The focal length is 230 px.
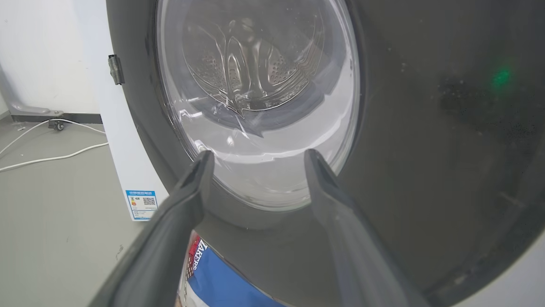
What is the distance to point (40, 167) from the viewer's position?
2.595 feet

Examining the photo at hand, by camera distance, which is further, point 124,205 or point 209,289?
point 124,205

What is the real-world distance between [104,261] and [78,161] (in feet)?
1.581

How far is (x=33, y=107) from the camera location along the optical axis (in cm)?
96.0

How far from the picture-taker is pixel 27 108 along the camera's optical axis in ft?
3.101

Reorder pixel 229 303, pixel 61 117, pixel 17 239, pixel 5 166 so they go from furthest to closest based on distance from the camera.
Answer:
1. pixel 61 117
2. pixel 5 166
3. pixel 17 239
4. pixel 229 303

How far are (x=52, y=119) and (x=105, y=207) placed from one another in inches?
24.97

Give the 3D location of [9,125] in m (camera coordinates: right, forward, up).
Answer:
(-1.201, 0.954, 0.124)

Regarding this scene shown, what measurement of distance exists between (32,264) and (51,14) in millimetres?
871

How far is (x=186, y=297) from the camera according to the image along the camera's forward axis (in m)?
0.428

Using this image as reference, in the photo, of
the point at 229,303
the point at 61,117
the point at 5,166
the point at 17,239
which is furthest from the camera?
the point at 61,117

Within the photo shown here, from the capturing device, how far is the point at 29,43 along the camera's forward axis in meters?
0.818

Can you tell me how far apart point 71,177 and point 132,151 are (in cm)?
49.5

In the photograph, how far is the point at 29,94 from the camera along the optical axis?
927 millimetres

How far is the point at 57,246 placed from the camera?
57.2 cm

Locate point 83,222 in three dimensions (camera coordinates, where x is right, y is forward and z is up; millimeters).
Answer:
(-543, 640, -200)

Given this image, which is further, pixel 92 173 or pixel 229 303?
pixel 92 173

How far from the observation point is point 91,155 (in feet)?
2.886

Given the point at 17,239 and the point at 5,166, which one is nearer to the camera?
the point at 17,239

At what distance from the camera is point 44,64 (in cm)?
87.5

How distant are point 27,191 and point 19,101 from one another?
0.544 meters

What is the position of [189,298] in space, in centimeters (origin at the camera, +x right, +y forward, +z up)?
(-15.3, 42.8, -26.6)

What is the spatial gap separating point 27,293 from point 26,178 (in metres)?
0.458
